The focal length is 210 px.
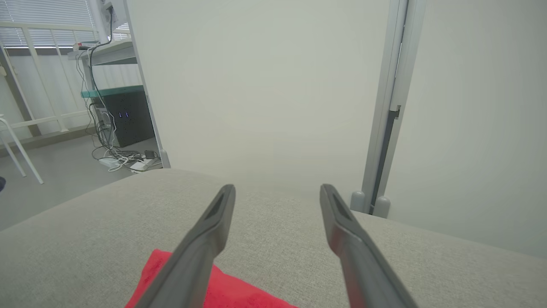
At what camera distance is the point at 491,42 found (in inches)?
15.65

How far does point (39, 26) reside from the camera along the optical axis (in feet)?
4.175

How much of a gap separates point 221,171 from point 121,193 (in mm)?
510

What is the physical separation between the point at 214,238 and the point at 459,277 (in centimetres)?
29.7

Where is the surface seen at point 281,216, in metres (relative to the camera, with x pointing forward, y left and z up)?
(0.346, -0.017, -0.075)

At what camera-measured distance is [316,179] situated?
723 millimetres

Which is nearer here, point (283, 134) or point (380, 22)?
point (380, 22)

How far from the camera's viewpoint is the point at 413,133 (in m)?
0.530

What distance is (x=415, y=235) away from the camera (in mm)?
307

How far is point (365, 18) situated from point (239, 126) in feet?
1.671

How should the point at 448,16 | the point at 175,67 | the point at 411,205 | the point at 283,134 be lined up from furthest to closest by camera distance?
the point at 175,67 → the point at 283,134 → the point at 411,205 → the point at 448,16

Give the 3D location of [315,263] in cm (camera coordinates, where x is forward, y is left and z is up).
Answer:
(25.2, -5.3, -11.2)

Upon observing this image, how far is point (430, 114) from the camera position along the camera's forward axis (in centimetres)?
49.8

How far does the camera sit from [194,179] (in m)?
0.511

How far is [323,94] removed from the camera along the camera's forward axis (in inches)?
23.98

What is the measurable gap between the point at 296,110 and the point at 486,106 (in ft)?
1.503

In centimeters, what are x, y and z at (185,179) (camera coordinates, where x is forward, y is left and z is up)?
(51.2, 20.7, -2.1)

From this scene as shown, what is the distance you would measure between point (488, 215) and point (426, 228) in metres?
0.143

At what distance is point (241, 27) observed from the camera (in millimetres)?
659

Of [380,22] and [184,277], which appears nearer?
[184,277]

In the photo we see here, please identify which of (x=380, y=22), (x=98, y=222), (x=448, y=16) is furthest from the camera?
(x=380, y=22)

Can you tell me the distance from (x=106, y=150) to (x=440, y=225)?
1856 millimetres

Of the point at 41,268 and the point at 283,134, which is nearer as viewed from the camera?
the point at 41,268
